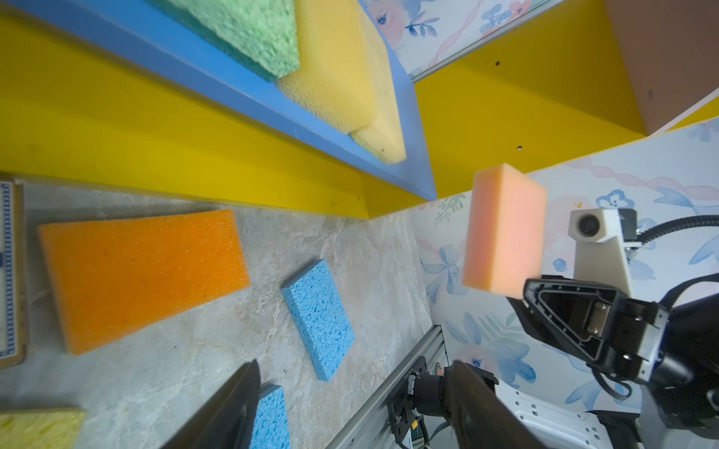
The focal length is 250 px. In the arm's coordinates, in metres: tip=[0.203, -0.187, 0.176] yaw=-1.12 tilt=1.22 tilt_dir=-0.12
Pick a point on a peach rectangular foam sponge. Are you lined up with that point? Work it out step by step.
Peach rectangular foam sponge: at (133, 272)
Going straight down, the gripper lands at: (154, 369)
Gap right in the picture ≈ -0.036 m
Gap up in the picture ≈ 0.055 m
Picture right, in the arm's axes = (cos(yaw), sin(yaw)) = (cos(-1.12), sin(-1.12)) = (0.436, -0.900)
Picture up, in the arm's axes = (-sin(yaw), cos(yaw)) = (0.900, 0.436)
Move = gap right × picture right + gap up × picture up = -0.036 × (0.436, -0.900) + 0.055 × (0.900, 0.436) = (0.034, 0.056) m
Target = tip + move = (0.203, -0.187) + (0.034, 0.056) = (0.237, -0.131) m
Distance to move = √(0.034² + 0.056²) = 0.066 m
Lined up (within 0.02 m)? 0.066 ≥ 0.02, so no
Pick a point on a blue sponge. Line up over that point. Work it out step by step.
Blue sponge: at (311, 293)
Going straight down, the gripper lands at: (154, 369)
Gap right in the picture ≈ 0.138 m
Gap up in the picture ≈ 0.072 m
Picture right, in the arm's axes = (cos(yaw), sin(yaw)) = (cos(-1.12), sin(-1.12)) = (0.436, -0.900)
Picture up, in the arm's axes = (-sin(yaw), cos(yaw)) = (0.900, 0.436)
Move = gap right × picture right + gap up × picture up = 0.138 × (0.436, -0.900) + 0.072 × (0.900, 0.436) = (0.125, -0.093) m
Target = tip + move = (0.203, -0.187) + (0.125, -0.093) = (0.328, -0.280) m
Distance to move = √(0.125² + (-0.093)²) = 0.156 m
Lined up to begin with (within 0.02 m)? 0.156 ≥ 0.02, so no
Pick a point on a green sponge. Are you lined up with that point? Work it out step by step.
Green sponge: at (251, 28)
Going straight down, the gripper lands at: (154, 369)
Gap right in the picture ≈ -0.063 m (measured in the arm's xy plane; from this camera angle, the point appears right of the landing spot)
Gap up in the picture ≈ 0.116 m
Picture right, in the arm's axes = (cos(yaw), sin(yaw)) = (cos(-1.12), sin(-1.12)) = (0.436, -0.900)
Picture up, in the arm's axes = (-sin(yaw), cos(yaw)) = (0.900, 0.436)
Move = gap right × picture right + gap up × picture up = -0.063 × (0.436, -0.900) + 0.116 × (0.900, 0.436) = (0.077, 0.107) m
Target = tip + move = (0.203, -0.187) + (0.077, 0.107) = (0.280, -0.080) m
Distance to move = √(0.077² + 0.107²) = 0.132 m
Lined up (within 0.02 m)? 0.132 ≥ 0.02, so no
